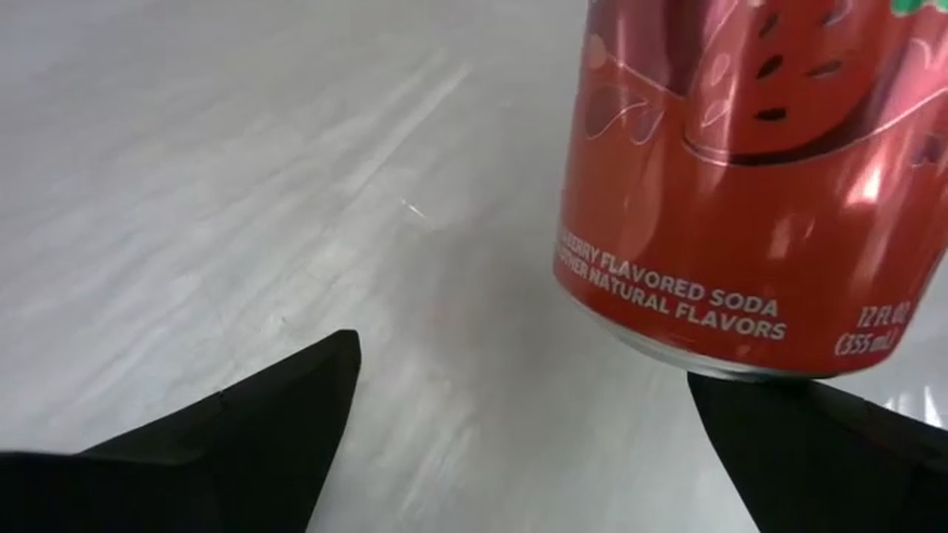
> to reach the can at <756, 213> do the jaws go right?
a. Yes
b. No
a. Yes
